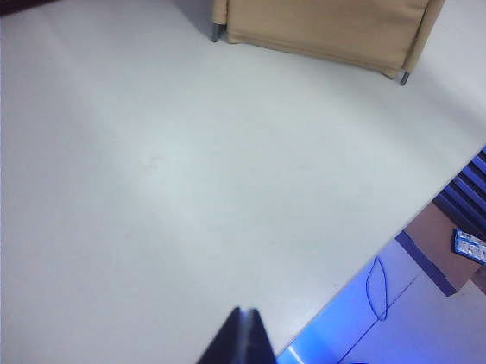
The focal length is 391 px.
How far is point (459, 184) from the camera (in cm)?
115.8
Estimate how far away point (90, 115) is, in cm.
28.4
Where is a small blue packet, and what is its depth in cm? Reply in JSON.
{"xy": [473, 248], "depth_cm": 124.5}
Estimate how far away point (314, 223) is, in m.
0.282
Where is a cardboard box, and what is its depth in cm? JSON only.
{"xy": [449, 248], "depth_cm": 125.2}
